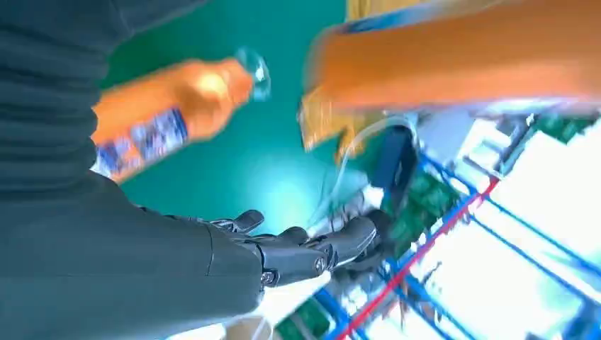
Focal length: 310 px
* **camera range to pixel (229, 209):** 584 millimeters
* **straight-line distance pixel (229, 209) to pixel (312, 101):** 255 millimeters
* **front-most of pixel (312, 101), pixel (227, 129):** pixel (227, 129)
